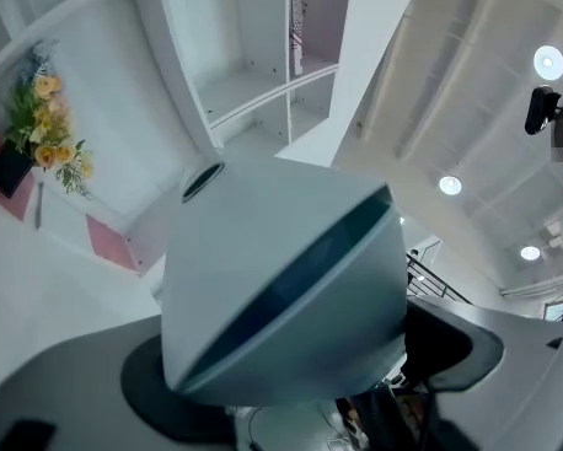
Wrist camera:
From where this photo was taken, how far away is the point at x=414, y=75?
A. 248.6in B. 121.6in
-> B
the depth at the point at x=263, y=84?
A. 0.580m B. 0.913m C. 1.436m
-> A
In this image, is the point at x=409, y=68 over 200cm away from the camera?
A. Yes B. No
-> A
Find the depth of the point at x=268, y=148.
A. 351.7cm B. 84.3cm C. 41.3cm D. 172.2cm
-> B
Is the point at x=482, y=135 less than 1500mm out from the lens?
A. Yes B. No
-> B
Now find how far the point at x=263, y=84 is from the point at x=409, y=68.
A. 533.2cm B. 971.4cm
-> A
